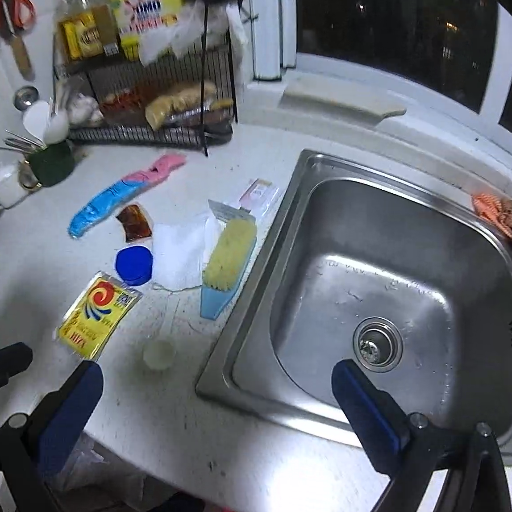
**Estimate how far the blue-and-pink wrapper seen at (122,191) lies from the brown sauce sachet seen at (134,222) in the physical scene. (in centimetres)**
6 centimetres.

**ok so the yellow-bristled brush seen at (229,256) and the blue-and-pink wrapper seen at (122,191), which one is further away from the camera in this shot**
The blue-and-pink wrapper.

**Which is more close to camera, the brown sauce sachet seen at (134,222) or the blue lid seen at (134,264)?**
The blue lid.

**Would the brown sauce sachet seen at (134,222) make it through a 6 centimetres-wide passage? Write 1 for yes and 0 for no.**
1

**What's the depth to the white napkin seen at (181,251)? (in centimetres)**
31 centimetres.

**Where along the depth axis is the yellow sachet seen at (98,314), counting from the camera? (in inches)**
11 inches.

